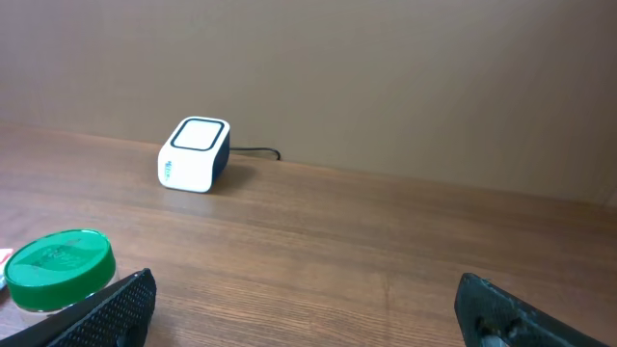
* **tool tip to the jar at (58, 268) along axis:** 10.1 cm
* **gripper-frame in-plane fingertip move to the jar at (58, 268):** Left 17.8 cm; down 8.4 cm
